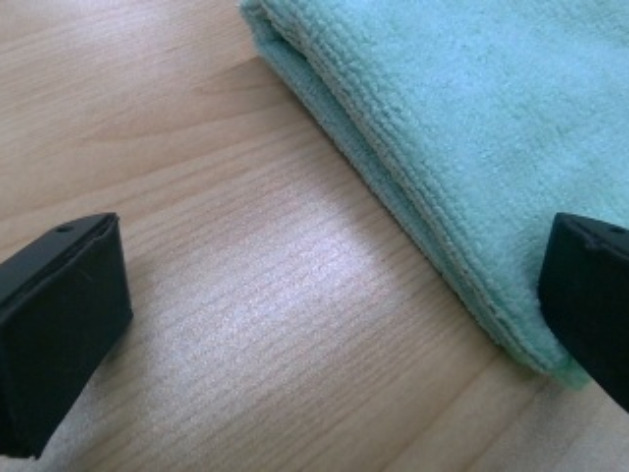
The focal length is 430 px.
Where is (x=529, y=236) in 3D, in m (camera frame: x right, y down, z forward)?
(0.044, 0.000, 0.089)

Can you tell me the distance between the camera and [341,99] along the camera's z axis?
0.097 m

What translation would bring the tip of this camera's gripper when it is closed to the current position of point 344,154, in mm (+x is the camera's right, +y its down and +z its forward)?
(6, -18, 11)

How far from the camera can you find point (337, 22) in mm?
91

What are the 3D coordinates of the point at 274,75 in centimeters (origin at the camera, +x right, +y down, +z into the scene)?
(-1.2, -4.8, 12.8)

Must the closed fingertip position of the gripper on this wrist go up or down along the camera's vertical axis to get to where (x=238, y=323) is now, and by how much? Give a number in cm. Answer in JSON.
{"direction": "down", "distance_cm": 2.4}

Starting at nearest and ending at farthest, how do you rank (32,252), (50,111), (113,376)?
(32,252) → (113,376) → (50,111)

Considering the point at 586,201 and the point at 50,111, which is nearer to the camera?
the point at 586,201

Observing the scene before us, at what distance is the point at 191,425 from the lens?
3.42 inches

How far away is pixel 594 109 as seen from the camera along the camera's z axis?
10.1 centimetres

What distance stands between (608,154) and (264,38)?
87mm

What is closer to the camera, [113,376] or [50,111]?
[113,376]

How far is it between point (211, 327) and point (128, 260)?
1.02 inches

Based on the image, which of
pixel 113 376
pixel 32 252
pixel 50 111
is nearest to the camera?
pixel 32 252

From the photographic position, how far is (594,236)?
0.246 ft

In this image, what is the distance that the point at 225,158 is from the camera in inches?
4.51

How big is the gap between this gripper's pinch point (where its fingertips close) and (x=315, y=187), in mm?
10

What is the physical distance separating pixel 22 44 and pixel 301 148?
0.090 m

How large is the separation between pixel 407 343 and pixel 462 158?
0.141ft

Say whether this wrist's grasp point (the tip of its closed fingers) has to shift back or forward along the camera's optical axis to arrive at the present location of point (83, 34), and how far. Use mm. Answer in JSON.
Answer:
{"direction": "forward", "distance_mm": 20}

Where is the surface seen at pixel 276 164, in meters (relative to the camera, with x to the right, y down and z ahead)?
(-0.010, -0.019, 0.115)

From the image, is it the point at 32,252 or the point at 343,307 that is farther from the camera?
the point at 343,307

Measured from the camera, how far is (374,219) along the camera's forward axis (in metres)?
0.111

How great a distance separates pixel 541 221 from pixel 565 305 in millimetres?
19

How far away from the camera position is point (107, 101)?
0.118 m

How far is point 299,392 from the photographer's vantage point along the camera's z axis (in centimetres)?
9.2

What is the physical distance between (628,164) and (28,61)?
6.33 inches
